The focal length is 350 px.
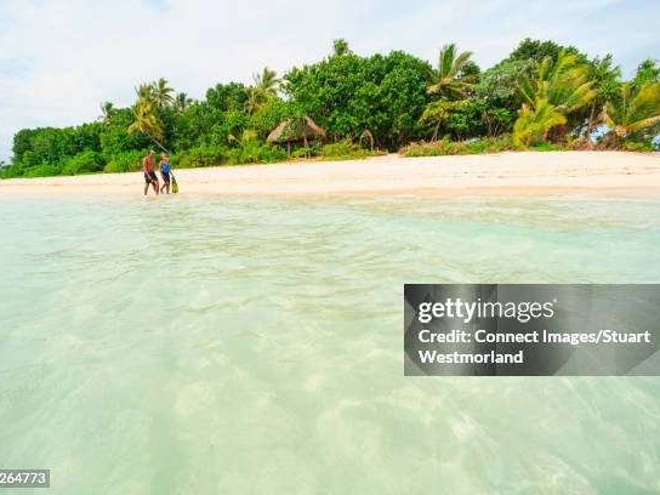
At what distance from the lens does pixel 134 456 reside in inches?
64.1

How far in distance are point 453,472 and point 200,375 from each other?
58.1 inches

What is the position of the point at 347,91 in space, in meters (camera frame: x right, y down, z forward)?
(1.28, -11.11, 25.05)

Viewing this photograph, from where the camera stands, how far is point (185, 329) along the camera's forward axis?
8.93 feet

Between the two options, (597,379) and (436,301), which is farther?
(436,301)

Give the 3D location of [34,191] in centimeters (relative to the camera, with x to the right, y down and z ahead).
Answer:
(-1812, -347, 2204)

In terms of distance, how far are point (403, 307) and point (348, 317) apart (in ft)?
1.60

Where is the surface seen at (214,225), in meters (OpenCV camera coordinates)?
(-2.30, -0.45, 7.06)

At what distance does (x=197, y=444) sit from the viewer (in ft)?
5.48

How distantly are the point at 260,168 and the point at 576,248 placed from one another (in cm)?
1904

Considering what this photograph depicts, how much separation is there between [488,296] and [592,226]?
12.0ft

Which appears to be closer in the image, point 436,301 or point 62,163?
point 436,301

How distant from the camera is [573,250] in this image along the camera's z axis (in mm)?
4207

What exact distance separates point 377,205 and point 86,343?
6.97m

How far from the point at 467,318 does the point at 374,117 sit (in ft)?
79.2

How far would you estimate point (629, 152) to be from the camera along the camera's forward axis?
1829 cm

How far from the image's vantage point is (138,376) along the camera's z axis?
2.16m

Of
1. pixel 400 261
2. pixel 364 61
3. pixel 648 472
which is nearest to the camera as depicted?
pixel 648 472

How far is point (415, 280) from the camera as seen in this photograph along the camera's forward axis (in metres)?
3.48

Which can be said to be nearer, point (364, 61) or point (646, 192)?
point (646, 192)

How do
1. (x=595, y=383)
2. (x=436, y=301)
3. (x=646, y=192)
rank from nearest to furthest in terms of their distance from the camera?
(x=595, y=383) → (x=436, y=301) → (x=646, y=192)

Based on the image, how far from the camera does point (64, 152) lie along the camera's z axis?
126ft

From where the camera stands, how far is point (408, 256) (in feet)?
14.0
